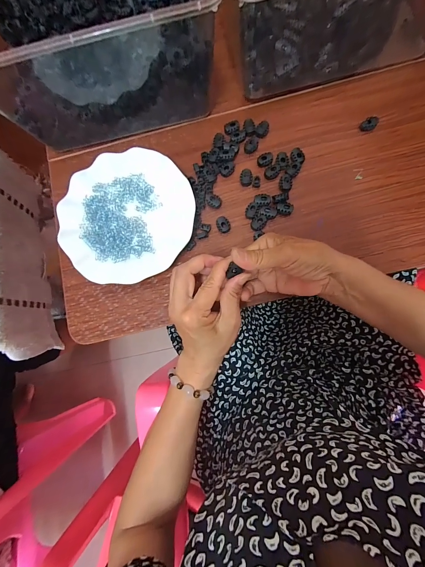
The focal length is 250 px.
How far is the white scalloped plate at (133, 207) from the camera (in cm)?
33.8
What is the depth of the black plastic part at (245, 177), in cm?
34.6
